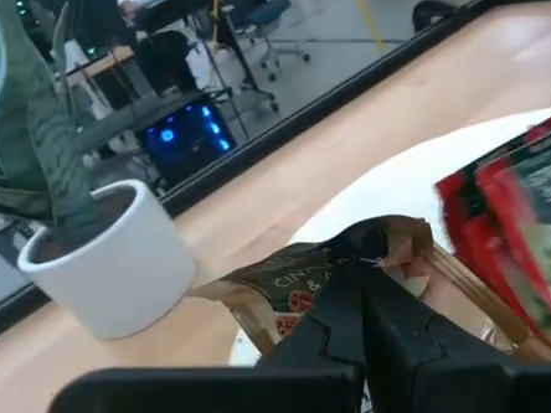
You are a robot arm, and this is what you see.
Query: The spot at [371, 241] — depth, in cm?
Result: 10.8
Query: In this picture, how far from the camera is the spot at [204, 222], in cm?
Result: 38.2
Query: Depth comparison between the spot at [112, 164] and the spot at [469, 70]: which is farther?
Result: spot at [112, 164]
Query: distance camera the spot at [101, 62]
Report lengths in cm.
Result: 260.8
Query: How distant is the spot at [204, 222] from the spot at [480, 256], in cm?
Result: 28.5
